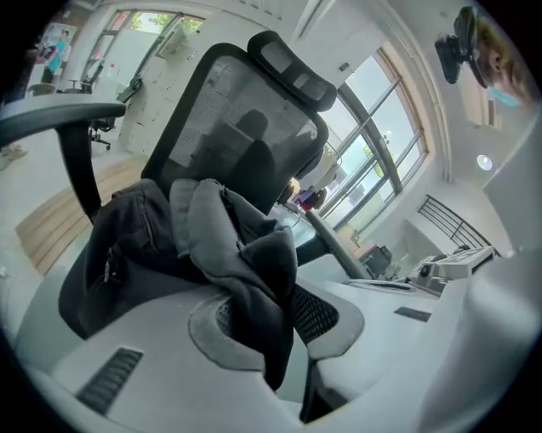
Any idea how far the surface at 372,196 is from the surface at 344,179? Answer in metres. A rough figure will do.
1.2

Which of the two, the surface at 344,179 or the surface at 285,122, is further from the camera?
surface at 344,179

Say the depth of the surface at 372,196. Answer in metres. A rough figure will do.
3.0

